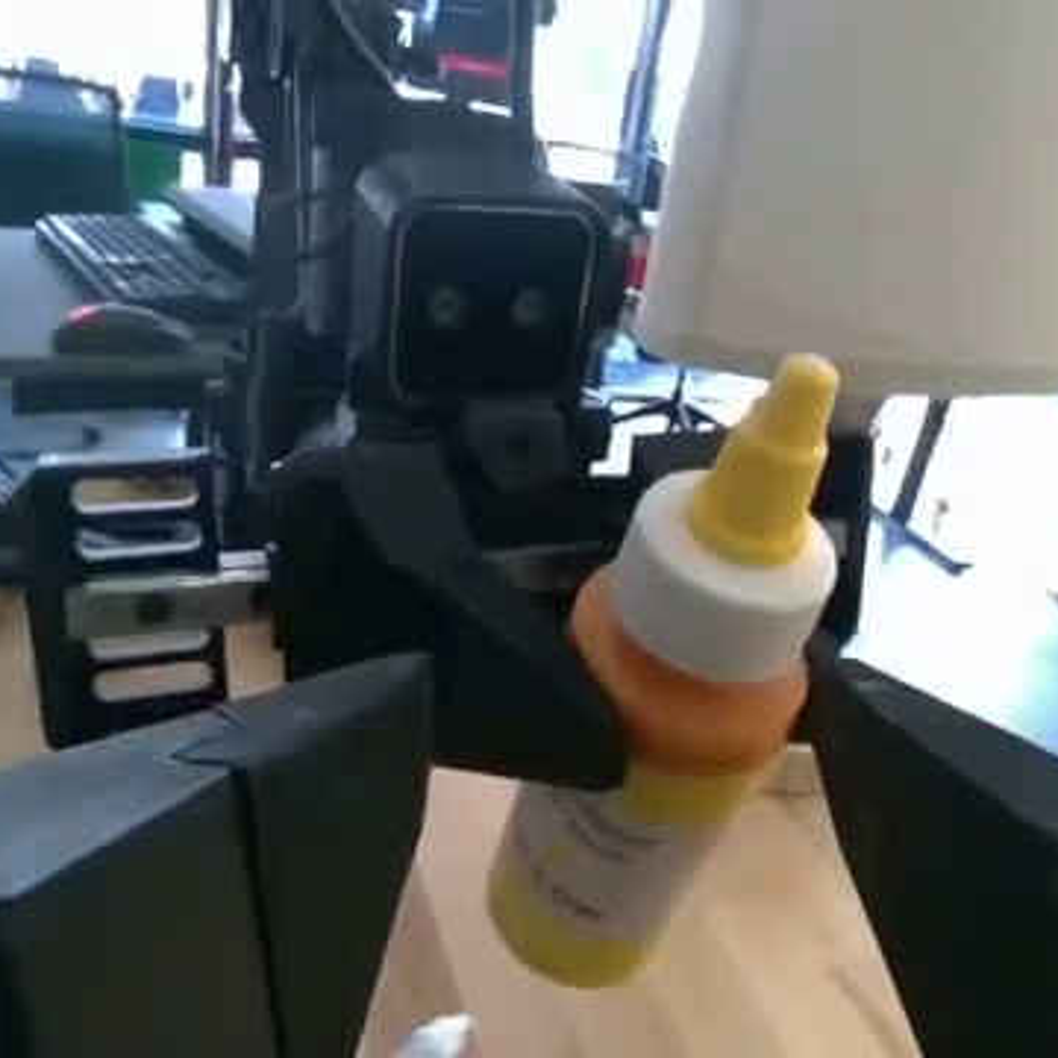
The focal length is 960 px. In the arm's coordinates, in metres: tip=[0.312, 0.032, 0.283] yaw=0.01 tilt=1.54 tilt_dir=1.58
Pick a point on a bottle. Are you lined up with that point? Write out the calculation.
Bottle: at (683, 677)
Going straight down, the gripper lands: below the picture
Gap right in the picture ≈ 0.008 m
Gap up in the picture ≈ 0.013 m
Picture right, in the arm's axes = (cos(yaw), sin(yaw)) = (cos(0.01), sin(0.01)) = (1.000, 0.010)
Picture up, in the arm's axes = (-sin(yaw), cos(yaw)) = (-0.010, 1.000)
Move = gap right * picture right + gap up * picture up = 0.008 * (1.000, 0.010) + 0.013 * (-0.010, 1.000) = (0.008, 0.013) m
Target = tip + move = (0.312, 0.032) + (0.008, 0.013) = (0.320, 0.045) m
Length of the move = sqrt(0.008^2 + 0.013^2) = 0.015 m
Lined up (within 0.02 m)? 0.015 < 0.02, so yes
